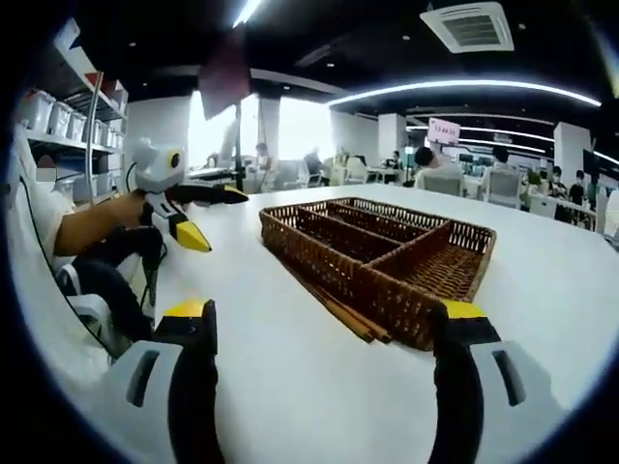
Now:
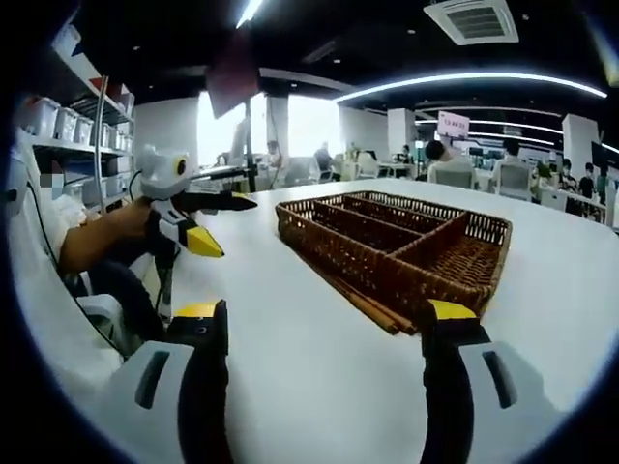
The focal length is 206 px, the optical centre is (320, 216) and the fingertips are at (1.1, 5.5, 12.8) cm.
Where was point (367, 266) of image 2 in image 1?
[344, 273]
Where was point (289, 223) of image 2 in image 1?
[272, 229]
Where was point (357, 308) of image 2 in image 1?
[334, 315]
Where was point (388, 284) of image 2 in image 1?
[364, 293]
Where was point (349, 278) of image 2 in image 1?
[328, 286]
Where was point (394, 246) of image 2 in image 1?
[373, 254]
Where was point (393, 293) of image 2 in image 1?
[370, 301]
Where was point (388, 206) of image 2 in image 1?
[371, 213]
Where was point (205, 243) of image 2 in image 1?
[194, 237]
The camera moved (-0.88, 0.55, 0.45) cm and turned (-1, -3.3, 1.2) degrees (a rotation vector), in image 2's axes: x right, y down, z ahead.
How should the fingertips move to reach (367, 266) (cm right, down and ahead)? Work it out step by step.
Same point in image 1: (344, 273)
Lens distortion: small
With the camera's turn undone = (344, 273) rotated by (1, 3.3, -1.2) degrees = (357, 269)
Parallax in x = 357 - 367 = -10 px
Pixels from centre = 357 - 320 = 37 px
Depth = (focal length · move right - pixels from centre · move ahead) / parallax = (206 · (-0.88) - 37 · 0.45) / (-10) = (-181.28 - 16.65) / (-10) = -197.93 / (-10) = 19.8 cm
Right of the camera ≈ 4.7 cm
Down from the camera ≈ 5.0 cm
Offset = (right, down, depth) - fingertips = (4.7, 5.0, 19.8) - (1.1, 5.5, 12.8) = (3.6, -0.5, 7.0) cm
If I closed now, would that point be between the fingertips? no
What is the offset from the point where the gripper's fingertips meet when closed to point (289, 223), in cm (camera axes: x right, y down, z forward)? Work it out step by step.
Same point in image 1: (272, 229)
Lens distortion: small
With the camera's turn undone = (272, 229) rotated by (1, 3.3, -1.2) degrees = (285, 226)
Parallax in x = 285 - 289 = -4 px, too small to triangulate
Depth by eye ≈ 32.1 cm
Right of the camera = (x - centre x) · depth / focal length = (289 - 320) · 32.1 / 206 = -4.8 cm
Down from the camera = (y - centre y) · depth / focal length = (223 - 216) · 32.1 / 206 = 1.1 cm
Offset = (right, down, depth) - fingertips = (-4.8, 1.1, 32.1) - (1.1, 5.5, 12.8) = (-5.9, -4.4, 19.3) cm
If I closed now, would that point be between the fingertips? no
